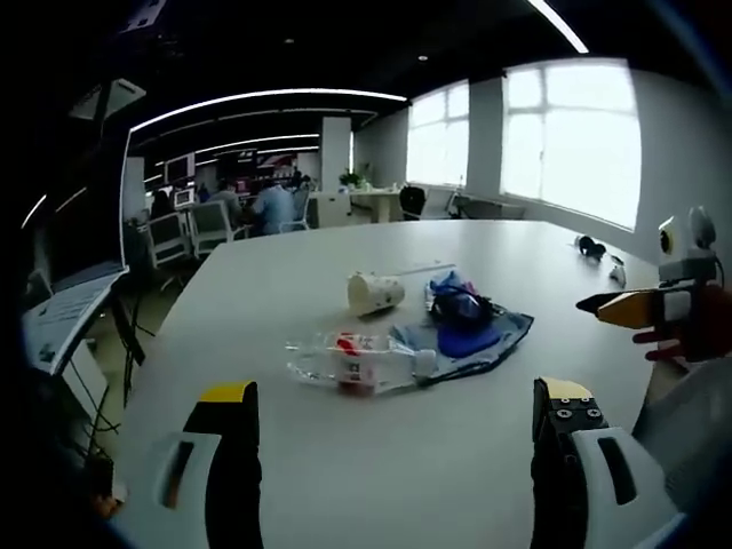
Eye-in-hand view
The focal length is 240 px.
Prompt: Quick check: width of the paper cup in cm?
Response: 5.6cm

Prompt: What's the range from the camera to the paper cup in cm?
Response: 37.8cm

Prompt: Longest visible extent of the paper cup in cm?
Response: 9.7cm

